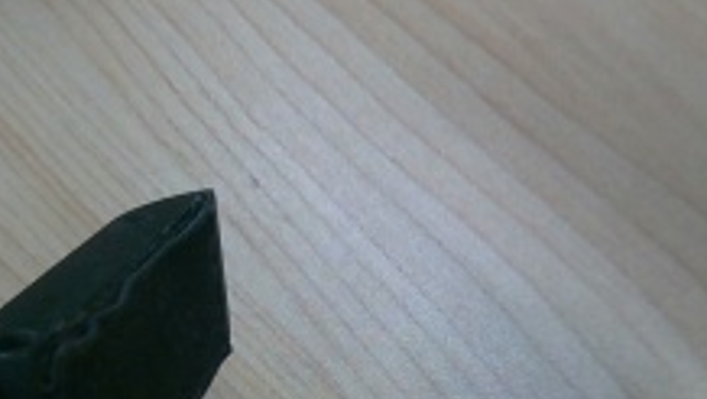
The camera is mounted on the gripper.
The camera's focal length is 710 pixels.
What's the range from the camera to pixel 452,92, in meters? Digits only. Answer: 0.17
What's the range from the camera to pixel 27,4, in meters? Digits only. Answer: 0.20
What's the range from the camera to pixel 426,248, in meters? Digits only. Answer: 0.16
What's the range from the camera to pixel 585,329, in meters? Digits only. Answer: 0.14
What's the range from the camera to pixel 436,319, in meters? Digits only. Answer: 0.15
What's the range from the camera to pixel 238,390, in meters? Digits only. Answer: 0.15
